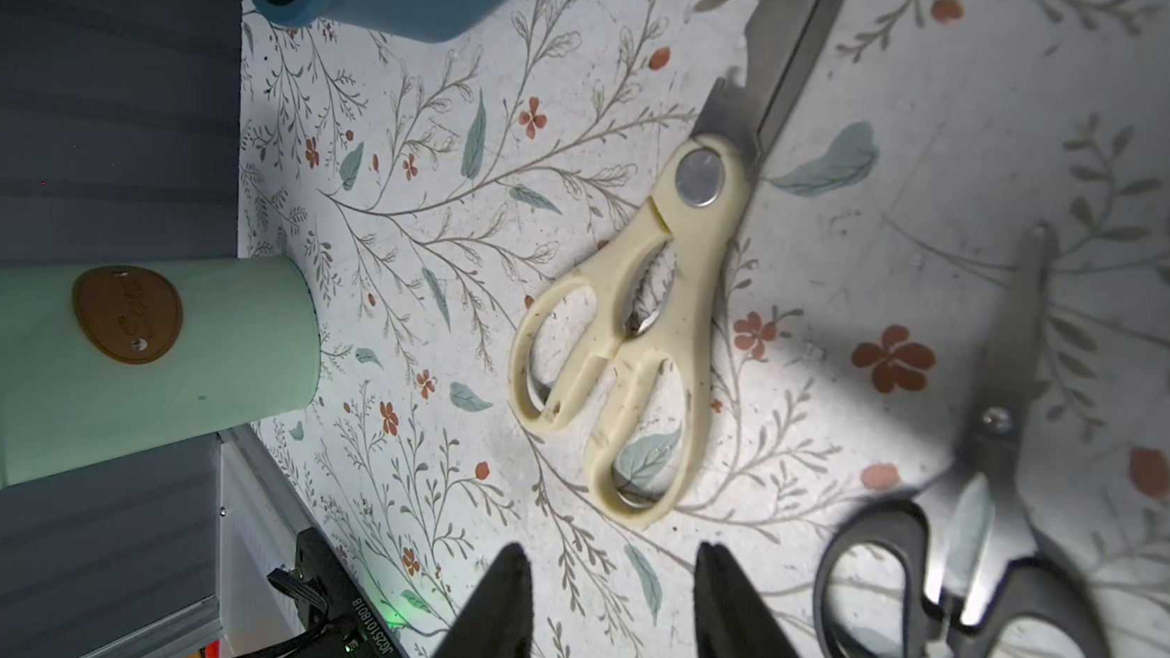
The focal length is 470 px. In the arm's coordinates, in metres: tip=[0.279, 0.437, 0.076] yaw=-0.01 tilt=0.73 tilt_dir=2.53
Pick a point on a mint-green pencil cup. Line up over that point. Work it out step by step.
Mint-green pencil cup: at (115, 361)
Spot straight below the gripper: (745, 461)
Offset right in the picture ≈ -0.289 m
Offset up in the picture ≈ 0.009 m
Picture right, in the arm's axes = (cos(yaw), sin(yaw)) = (cos(-0.01), sin(-0.01)) = (1.000, -0.010)
Picture up, in the arm's axes = (-sin(yaw), cos(yaw)) = (0.010, 1.000)
Move = offset right · picture right + offset up · picture up = -0.289 · (1.000, -0.010) + 0.009 · (0.010, 1.000) = (-0.289, 0.012) m
Goal = tip + move = (0.279, 0.437) + (-0.289, 0.012) = (-0.010, 0.449) m
Distance to move = √((-0.289)² + 0.012²) = 0.289 m
Lined up before moving (within 0.02 m)? 0.289 ≥ 0.02, so no
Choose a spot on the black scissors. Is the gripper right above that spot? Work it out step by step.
Black scissors: at (1021, 587)
Spot straight below the gripper: (745, 461)
Offset right in the picture ≈ 0.065 m
Offset up in the picture ≈ -0.008 m
Picture right, in the arm's axes = (cos(yaw), sin(yaw)) = (cos(-0.01), sin(-0.01)) = (1.000, -0.010)
Picture up, in the arm's axes = (-sin(yaw), cos(yaw)) = (0.010, 1.000)
Move = offset right · picture right + offset up · picture up = 0.065 · (1.000, -0.010) + (-0.008) · (0.010, 1.000) = (0.065, -0.009) m
Goal = tip + move = (0.279, 0.437) + (0.065, -0.009) = (0.344, 0.428) m
Distance to move = √(0.065² + (-0.009)²) = 0.066 m
Lined up (within 0.02 m)? 0.066 ≥ 0.02, so no
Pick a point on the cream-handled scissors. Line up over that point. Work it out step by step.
Cream-handled scissors: at (688, 214)
Spot straight below the gripper: (745, 461)
Offset right in the picture ≈ -0.014 m
Offset up in the picture ≈ 0.070 m
Picture right, in the arm's axes = (cos(yaw), sin(yaw)) = (cos(-0.01), sin(-0.01)) = (1.000, -0.010)
Picture up, in the arm's axes = (-sin(yaw), cos(yaw)) = (0.010, 1.000)
Move = offset right · picture right + offset up · picture up = -0.014 · (1.000, -0.010) + 0.070 · (0.010, 1.000) = (-0.013, 0.070) m
Goal = tip + move = (0.279, 0.437) + (-0.013, 0.070) = (0.266, 0.507) m
Distance to move = √((-0.013)² + 0.070²) = 0.071 m
Lined up before moving (within 0.02 m)? 0.071 ≥ 0.02, so no
